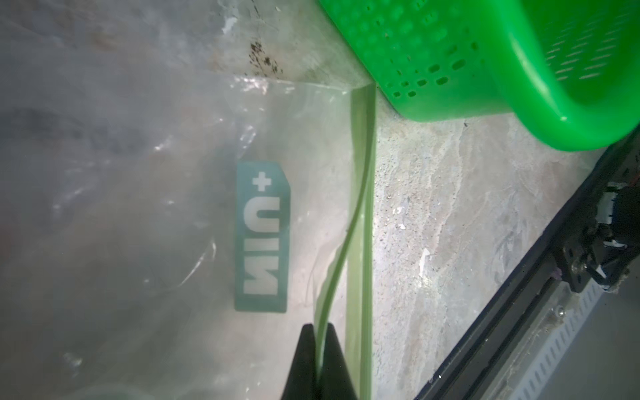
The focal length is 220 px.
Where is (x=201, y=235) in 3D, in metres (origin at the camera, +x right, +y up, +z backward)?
(-0.063, -0.017, -0.124)

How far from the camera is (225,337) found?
0.130m

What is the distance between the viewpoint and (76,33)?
0.104 meters

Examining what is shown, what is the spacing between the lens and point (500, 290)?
8.31 inches

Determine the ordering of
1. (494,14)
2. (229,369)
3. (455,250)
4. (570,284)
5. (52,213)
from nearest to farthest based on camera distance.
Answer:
1. (494,14)
2. (52,213)
3. (229,369)
4. (455,250)
5. (570,284)

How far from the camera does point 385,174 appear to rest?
0.162m

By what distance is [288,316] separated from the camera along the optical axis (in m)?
0.142

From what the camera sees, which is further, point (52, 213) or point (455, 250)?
point (455, 250)

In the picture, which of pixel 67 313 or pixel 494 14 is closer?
pixel 494 14

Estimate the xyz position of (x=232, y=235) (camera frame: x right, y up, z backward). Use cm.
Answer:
(-4.9, -1.8, -12.9)

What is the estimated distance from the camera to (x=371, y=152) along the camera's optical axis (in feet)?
0.515

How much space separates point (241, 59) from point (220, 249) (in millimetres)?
102

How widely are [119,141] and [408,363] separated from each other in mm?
234

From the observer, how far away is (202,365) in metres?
0.126

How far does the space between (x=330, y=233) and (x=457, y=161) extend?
12.4 centimetres

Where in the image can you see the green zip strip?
(360, 208)

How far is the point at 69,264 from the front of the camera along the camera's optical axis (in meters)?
0.107

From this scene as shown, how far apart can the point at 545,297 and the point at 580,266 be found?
51 mm
